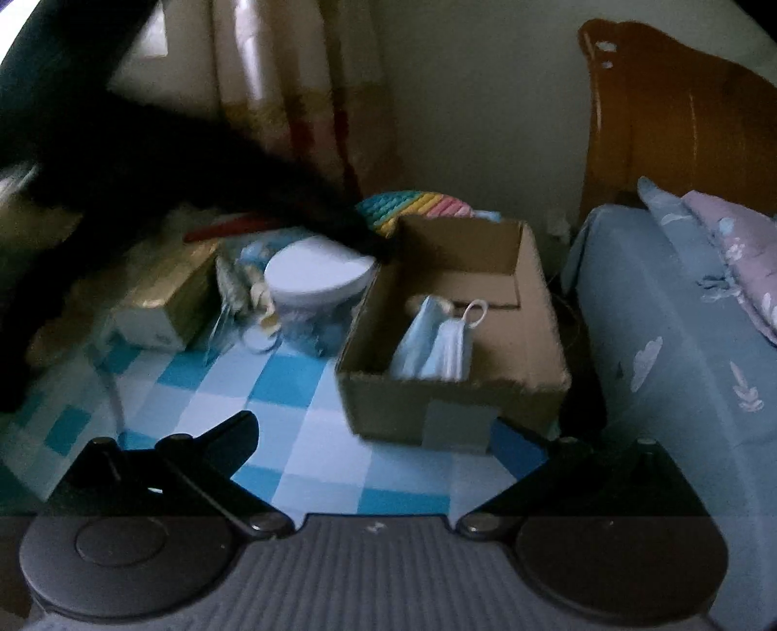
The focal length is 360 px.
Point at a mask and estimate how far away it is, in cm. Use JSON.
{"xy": [432, 340], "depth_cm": 26.0}
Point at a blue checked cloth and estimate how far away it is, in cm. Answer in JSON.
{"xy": [316, 456], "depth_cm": 23.1}
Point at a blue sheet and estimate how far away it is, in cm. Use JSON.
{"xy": [680, 340], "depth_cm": 44.7}
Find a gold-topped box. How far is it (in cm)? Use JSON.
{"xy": [160, 291], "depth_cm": 30.7}
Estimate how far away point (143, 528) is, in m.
0.05
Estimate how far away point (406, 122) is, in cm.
101.5
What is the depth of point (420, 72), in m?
0.90
